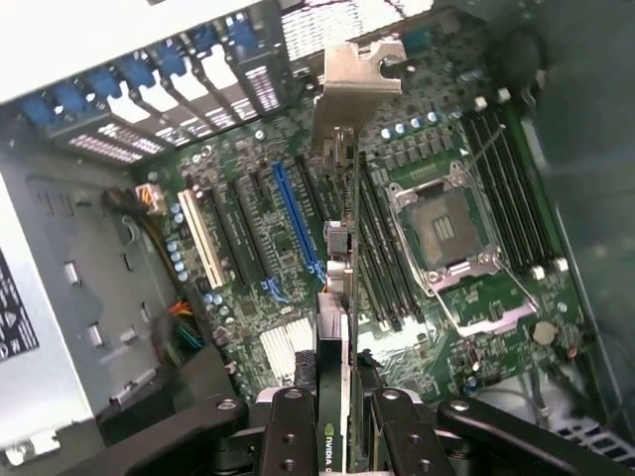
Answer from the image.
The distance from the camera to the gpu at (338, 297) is 6 inches.
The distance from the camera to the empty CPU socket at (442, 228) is 13 inches.
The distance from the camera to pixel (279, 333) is 13 inches.
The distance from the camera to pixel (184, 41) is 9 inches.
